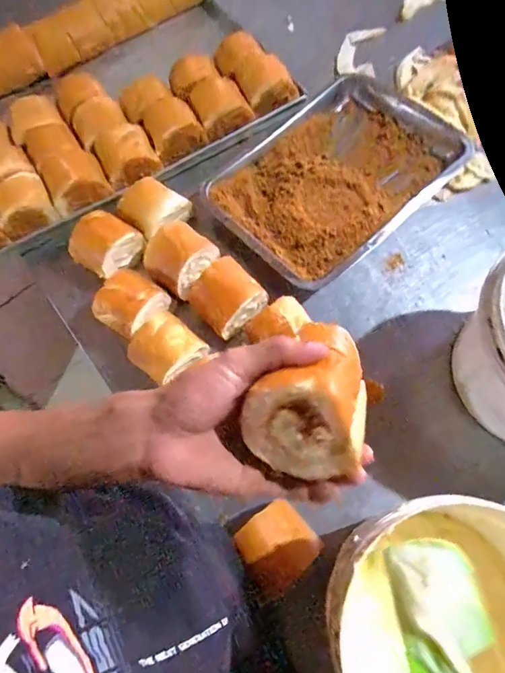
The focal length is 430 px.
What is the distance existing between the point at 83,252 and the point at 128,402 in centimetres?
42.4

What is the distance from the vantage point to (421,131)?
0.68 meters

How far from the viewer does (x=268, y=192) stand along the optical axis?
64.7 cm

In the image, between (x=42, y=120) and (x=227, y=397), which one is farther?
(x=42, y=120)

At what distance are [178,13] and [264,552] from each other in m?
0.97

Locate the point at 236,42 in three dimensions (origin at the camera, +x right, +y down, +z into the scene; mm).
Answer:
(-27, -501, 729)

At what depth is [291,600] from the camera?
16.42 inches

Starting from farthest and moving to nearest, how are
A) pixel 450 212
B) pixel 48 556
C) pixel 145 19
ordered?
pixel 145 19
pixel 450 212
pixel 48 556

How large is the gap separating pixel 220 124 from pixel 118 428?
589 millimetres

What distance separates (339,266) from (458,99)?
1.246 feet

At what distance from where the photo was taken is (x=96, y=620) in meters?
0.23

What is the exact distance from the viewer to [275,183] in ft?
2.13

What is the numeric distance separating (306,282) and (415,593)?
406 millimetres

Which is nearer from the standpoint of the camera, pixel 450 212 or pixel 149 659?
pixel 149 659

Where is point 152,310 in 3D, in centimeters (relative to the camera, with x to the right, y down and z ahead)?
(-13.2, -3.4, 56.4)

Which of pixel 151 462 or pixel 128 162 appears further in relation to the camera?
pixel 128 162

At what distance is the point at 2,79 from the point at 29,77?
0.05 meters

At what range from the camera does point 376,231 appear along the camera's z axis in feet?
1.94

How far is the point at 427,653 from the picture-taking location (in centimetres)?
23.6

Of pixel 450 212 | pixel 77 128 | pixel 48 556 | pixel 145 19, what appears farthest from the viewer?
pixel 145 19

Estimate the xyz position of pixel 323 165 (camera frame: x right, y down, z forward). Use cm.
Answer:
(10.9, -26.4, 65.8)

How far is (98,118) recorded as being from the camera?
716mm

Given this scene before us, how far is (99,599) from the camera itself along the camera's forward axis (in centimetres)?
24.4
